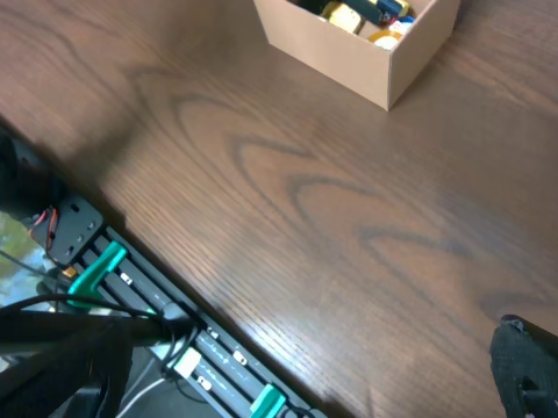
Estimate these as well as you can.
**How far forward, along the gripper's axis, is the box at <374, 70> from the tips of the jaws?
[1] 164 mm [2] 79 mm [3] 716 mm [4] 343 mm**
4

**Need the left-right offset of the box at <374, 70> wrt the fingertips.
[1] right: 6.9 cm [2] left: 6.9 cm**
1

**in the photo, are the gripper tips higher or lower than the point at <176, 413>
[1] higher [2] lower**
1

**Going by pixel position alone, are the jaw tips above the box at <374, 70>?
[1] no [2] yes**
1

